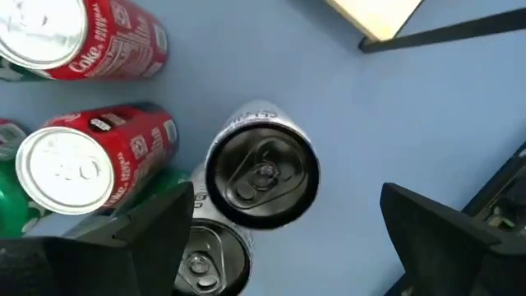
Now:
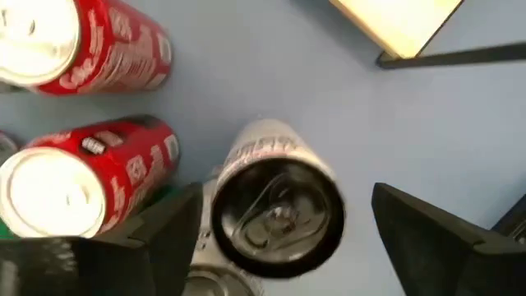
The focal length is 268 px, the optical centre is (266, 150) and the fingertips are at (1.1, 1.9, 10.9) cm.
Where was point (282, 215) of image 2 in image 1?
[266, 173]
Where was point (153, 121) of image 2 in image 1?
[152, 107]
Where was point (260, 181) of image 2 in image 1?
[246, 144]
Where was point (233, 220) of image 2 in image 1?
[224, 179]
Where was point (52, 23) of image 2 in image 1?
[61, 15]
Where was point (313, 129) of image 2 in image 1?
[302, 113]
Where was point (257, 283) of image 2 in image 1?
[248, 234]
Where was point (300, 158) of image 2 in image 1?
[280, 123]
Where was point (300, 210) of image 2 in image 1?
[281, 168]
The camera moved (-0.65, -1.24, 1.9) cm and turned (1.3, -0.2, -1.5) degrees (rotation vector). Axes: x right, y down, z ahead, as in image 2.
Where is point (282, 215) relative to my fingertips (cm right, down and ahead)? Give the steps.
In image 1: (266, 173)
Lens distortion: small
Without the rotation = (266, 173) rotated by (-1.3, 0.2, 1.5) degrees = (266, 179)
Parallax in y = 179 - 215 = -36 px
Pixels from centre = 179 - 150 = 29 px
Depth = (focal length * move down - pixels from centre * move ahead) / parallax = (268 * (-1.24) - 29 * 1.9) / (-36) = (-332.32 - 55.1) / (-36) = -387.42 / (-36) = 10.8 cm
Right of the camera = (x - centre x) * depth / focal length = (282 - 266) * 10.8 / 268 = 0.6 cm
Down from the camera = (y - centre y) * depth / focal length = (215 - 150) * 10.8 / 268 = 2.6 cm
From the fingertips = (right, down, depth) - fingertips = (0.6, 2.6, 10.8) - (1.1, 1.9, 10.9) = (-0.5, 0.7, -0.1) cm
Is that point where the fingertips would close? yes
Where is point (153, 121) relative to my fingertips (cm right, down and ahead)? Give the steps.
In image 1: (152, 107)
Lens distortion: small
Without the rotation = (152, 107) rotated by (-1.3, 0.2, 1.5) degrees = (155, 110)
Parallax in y = 110 - 121 = -11 px
Pixels from centre = 110 - 150 = -40 px
Depth = (focal length * move down - pixels from centre * move ahead) / parallax = (268 * (-1.24) - (-40) * 1.9) / (-11) = (-332.32 - (-76)) / (-11) = -256.32 / (-11) = 23.3 cm
Right of the camera = (x - centre x) * depth / focal length = (153 - 266) * 23.3 / 268 = -9.8 cm
Down from the camera = (y - centre y) * depth / focal length = (121 - 150) * 23.3 / 268 = -2.5 cm
From the fingertips = (right, down, depth) - fingertips = (-9.8, -2.5, 23.3) - (1.1, 1.9, 10.9) = (-10.9, -4.4, 12.4) cm
Is that point where the fingertips would close? no
